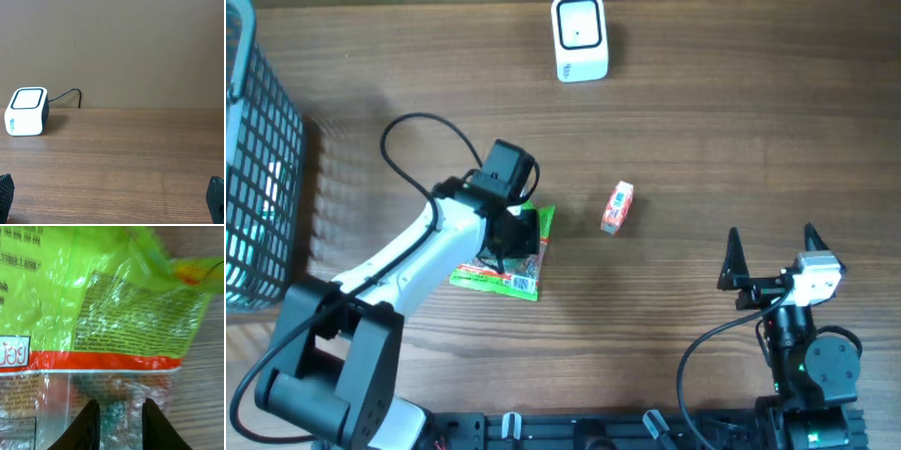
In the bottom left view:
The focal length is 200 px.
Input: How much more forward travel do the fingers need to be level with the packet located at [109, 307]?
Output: Along the tool axis, the packet located at [109, 307] sits beyond the tool tip by 34 mm.
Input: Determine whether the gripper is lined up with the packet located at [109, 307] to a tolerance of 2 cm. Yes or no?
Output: no
